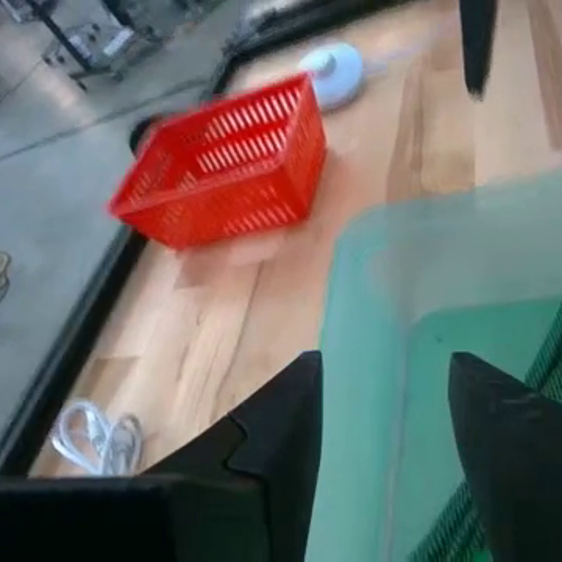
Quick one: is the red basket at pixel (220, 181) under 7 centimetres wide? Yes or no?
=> no
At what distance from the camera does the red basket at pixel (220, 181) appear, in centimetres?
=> 32.4 centimetres, roughly.
